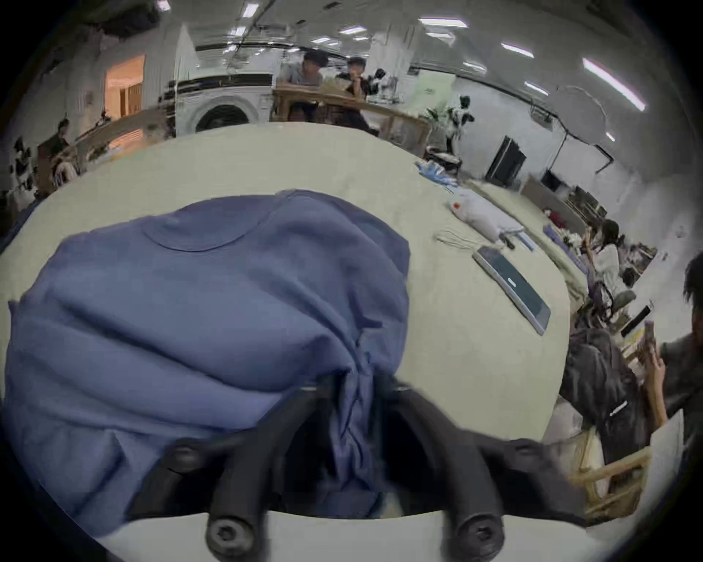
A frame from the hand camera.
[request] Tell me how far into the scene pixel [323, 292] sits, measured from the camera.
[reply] 12.2 cm
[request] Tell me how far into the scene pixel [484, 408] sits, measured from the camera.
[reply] 13.0 cm
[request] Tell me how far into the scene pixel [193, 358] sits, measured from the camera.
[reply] 7.9 cm
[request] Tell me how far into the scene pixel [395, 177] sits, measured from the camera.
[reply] 43.6 cm
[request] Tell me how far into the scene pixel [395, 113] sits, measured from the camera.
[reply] 137.2 cm
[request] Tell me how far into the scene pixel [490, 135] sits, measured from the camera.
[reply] 307.1 cm
